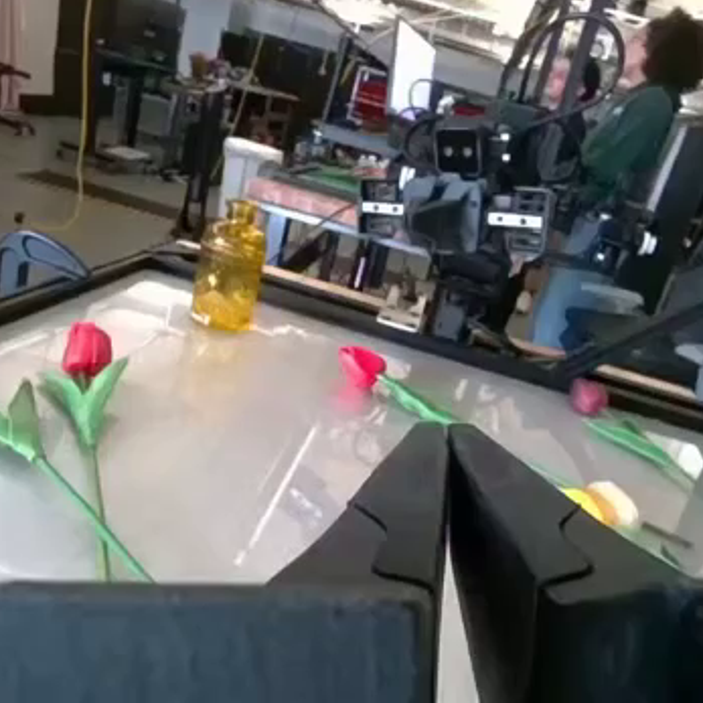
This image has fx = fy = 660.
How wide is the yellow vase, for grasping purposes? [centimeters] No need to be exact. approx. 6 centimeters
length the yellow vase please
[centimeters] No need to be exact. approx. 13 centimeters
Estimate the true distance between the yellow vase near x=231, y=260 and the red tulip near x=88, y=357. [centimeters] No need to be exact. approx. 20 centimeters
